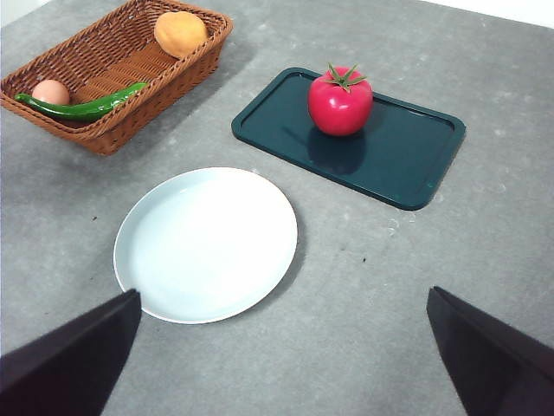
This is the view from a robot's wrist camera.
Q1. I'm about to grab the tomato at x=341, y=94. How wide is it (cm)?
A1. ~7.4cm

Q2. Depth of the long green pepper at x=87, y=112 from the viewer (cm)?
A2. ~49.8cm

Q3. Guess how far the tomato at x=341, y=94 is from the lens. Give it in cm.
A3. ~44.3cm

Q4. Depth-wise, which is further back, the dark tray at x=396, y=159 or the basket at x=116, y=52?
A4. the basket

